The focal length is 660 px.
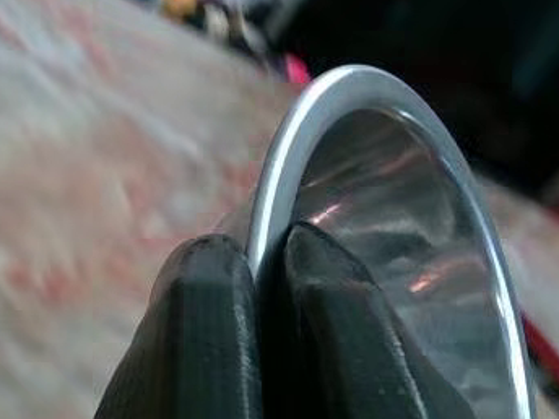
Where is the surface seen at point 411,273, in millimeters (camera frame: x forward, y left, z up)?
(175, -33, -17)

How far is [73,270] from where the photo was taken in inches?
12.01

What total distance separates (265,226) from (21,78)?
0.403 metres

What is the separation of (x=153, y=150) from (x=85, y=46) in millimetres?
164

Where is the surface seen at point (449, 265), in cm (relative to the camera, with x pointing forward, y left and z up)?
(18.1, -4.4, -1.5)

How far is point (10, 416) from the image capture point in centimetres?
22.0

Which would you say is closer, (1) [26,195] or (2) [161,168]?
(1) [26,195]

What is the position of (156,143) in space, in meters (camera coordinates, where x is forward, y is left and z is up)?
(0.483, 0.091, 0.048)

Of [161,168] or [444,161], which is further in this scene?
[161,168]

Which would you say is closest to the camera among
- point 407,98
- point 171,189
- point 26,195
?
point 407,98

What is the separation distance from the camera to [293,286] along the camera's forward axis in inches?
3.07

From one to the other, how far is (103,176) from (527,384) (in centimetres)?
28.7

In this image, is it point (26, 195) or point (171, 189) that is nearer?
point (26, 195)

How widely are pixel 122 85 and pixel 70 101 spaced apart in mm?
93

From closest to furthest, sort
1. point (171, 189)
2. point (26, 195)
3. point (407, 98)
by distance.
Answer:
1. point (407, 98)
2. point (26, 195)
3. point (171, 189)

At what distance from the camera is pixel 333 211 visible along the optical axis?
6.08 inches

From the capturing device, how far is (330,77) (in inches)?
4.86

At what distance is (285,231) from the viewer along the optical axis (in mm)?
96

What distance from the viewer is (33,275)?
0.935ft

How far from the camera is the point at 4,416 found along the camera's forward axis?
0.218 m

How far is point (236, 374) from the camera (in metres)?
0.064

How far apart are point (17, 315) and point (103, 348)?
0.128 feet

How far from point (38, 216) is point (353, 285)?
27.9 cm
